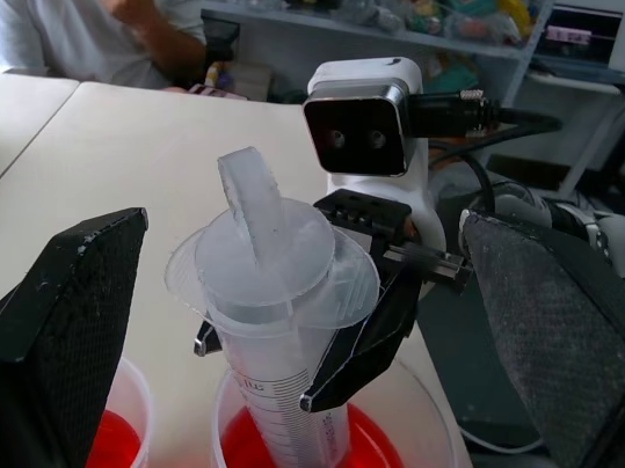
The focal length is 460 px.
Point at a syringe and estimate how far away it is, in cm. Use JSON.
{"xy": [269, 273], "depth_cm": 12.4}
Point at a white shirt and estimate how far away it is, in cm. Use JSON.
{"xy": [30, 13], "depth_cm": 82.5}
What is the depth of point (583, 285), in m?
0.07
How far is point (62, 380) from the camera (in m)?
0.06
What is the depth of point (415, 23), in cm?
153.3
